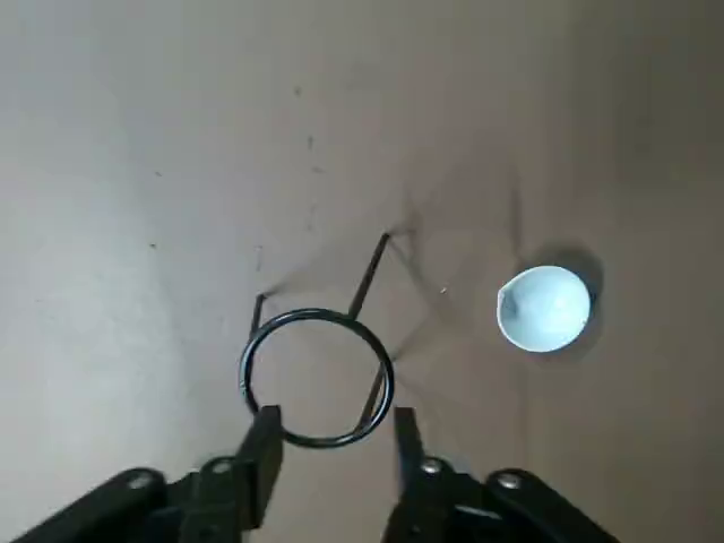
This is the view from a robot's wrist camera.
**is the camera less than 20 centimeters away from pixel <316, 240>
Answer yes or no.**
No

**Is pixel <137, 485> nearer to the camera than pixel <643, 156>, or the other way round?**
pixel <137, 485>

**Is it pixel <498, 172> or pixel <629, 480> that's farther from the camera?**
pixel <629, 480>

**How much distance separates the camera from pixel <614, 160> (cm)?**
31.1

